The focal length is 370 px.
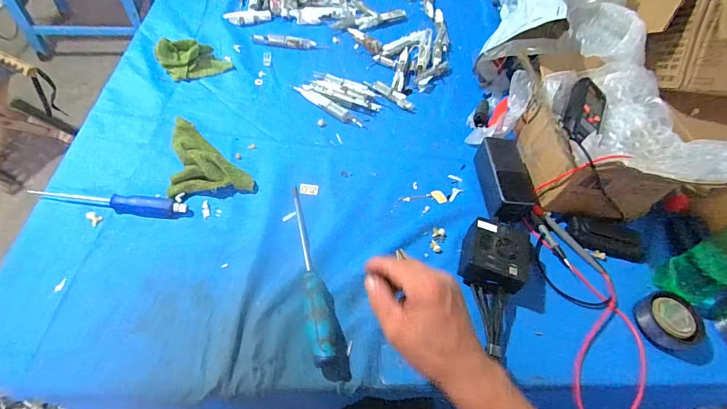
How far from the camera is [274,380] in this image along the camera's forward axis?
0.39 meters

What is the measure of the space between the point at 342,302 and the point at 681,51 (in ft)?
2.18

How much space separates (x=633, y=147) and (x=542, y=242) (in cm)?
20.5

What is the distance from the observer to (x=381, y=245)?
0.51 meters

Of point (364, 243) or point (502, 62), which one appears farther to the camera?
point (502, 62)

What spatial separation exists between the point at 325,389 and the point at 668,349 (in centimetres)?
41.5

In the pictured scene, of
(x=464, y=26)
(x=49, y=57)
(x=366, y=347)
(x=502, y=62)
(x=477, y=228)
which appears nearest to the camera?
(x=366, y=347)

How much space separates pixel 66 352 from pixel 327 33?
0.68 m

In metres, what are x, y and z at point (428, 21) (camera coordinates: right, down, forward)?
(0.150, -0.423, 0.865)

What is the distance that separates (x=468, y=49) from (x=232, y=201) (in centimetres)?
61.4

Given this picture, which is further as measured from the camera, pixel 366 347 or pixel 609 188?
pixel 609 188

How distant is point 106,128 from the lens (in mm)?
550

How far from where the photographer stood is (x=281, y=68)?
0.69m

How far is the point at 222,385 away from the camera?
37.9 cm

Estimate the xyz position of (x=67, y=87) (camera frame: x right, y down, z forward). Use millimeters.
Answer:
(-1263, -497, 1596)

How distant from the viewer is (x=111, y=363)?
382 mm

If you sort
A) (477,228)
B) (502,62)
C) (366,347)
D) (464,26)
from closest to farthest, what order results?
(366,347)
(477,228)
(502,62)
(464,26)

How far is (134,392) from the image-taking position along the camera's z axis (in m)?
0.37

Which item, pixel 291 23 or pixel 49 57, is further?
pixel 49 57

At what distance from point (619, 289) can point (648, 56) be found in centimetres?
42.7

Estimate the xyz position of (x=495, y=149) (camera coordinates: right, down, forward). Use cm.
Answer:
(20.6, -8.6, 58.4)

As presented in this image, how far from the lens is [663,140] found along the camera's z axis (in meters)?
0.55

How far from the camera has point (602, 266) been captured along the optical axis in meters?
0.53
